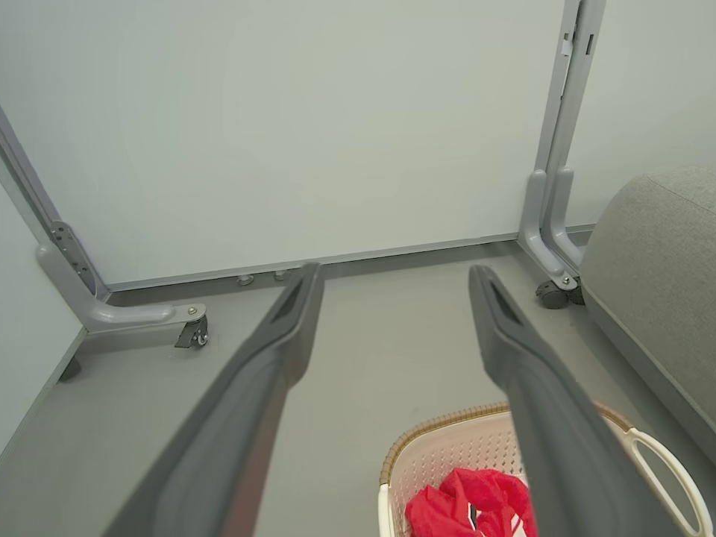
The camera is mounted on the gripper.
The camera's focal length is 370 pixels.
Of the point at (705, 183) and the point at (247, 246), the one nearer the lens is the point at (705, 183).
In camera coordinates, the point at (632, 438) has a depth of 14.9 inches.
Straight-line distance, the point at (705, 183) to the point at (632, 438): 14.0 inches.
The segment joining the point at (113, 297) and the point at (410, 483) has a length of 29.7 inches.
Measured from the camera, the point at (113, 297) is 33.1 inches away.
For the point at (387, 435) versus the point at (410, 483), closer to the camera is the point at (410, 483).
The actual distance between the point at (247, 246) and the point at (40, 499) is close to 20.2 inches.
Measured from the camera, the point at (40, 499) is 21.4 inches away.
